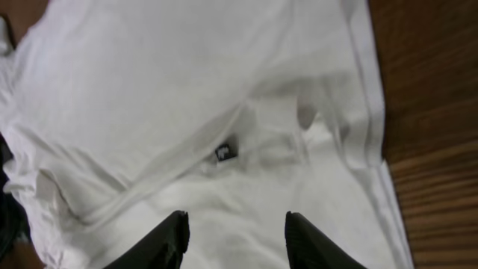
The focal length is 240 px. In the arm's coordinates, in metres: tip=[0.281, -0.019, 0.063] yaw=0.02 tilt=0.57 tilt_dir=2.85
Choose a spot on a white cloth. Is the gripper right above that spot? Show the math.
White cloth: at (142, 78)
Spot straight below the gripper: (297, 162)
Gap right in the image ~ -0.149 m
Gap up in the image ~ 0.049 m
Image right, in the arm's axes = (cos(yaw), sin(yaw)) = (cos(0.02), sin(0.02)) = (1.000, 0.020)
Image up, in the arm's axes = (-sin(yaw), cos(yaw)) = (-0.020, 1.000)
Move = gap right * image right + gap up * image up = -0.149 * (1.000, 0.020) + 0.049 * (-0.020, 1.000) = (-0.150, 0.046) m
Target = tip + move = (0.281, -0.019) + (-0.150, 0.046) = (0.131, 0.027) m
Distance to move = sqrt((-0.150)**2 + 0.046**2) = 0.157 m
Lined up (within 0.02 m)? 0.157 >= 0.02, so no
